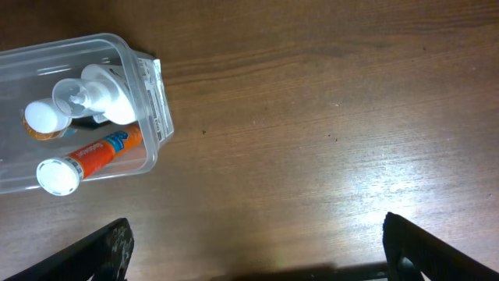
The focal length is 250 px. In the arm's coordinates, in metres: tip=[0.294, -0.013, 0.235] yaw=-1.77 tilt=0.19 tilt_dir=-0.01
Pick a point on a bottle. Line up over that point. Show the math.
Bottle: at (94, 94)
Going straight down, the gripper lands at: (255, 121)
Offset right in the picture ≈ -0.131 m
Offset up in the picture ≈ 0.043 m
Picture right, in the arm's axes = (cos(yaw), sin(yaw)) = (cos(-1.77), sin(-1.77)) = (-0.198, -0.980)
Picture up, in the arm's axes = (-sin(yaw), cos(yaw)) = (0.980, -0.198)
Move = offset right × picture right + offset up × picture up = -0.131 × (-0.198, -0.980) + 0.043 × (0.980, -0.198) = (0.068, 0.120) m
Target = tip + move = (0.294, -0.013) + (0.068, 0.120) = (0.362, 0.107) m
Distance to move = √(0.068² + 0.120²) = 0.138 m
Already lined up (within 0.02 m)? 0.138 ≥ 0.02, so no
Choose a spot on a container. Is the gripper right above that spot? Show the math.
Container: at (40, 74)
Going straight down, the gripper lands at: (255, 121)
Offset right in the picture ≈ -0.283 m
Offset up in the picture ≈ 0.060 m
Picture right, in the arm's axes = (cos(yaw), sin(yaw)) = (cos(-1.77), sin(-1.77)) = (-0.198, -0.980)
Picture up, in the arm's axes = (-sin(yaw), cos(yaw)) = (0.980, -0.198)
Move = offset right × picture right + offset up × picture up = -0.283 × (-0.198, -0.980) + 0.060 × (0.980, -0.198) = (0.115, 0.265) m
Target = tip + move = (0.294, -0.013) + (0.115, 0.265) = (0.409, 0.252) m
Distance to move = √(0.115² + 0.265²) = 0.289 m
Lined up (within 0.02 m)? 0.289 ≥ 0.02, so no
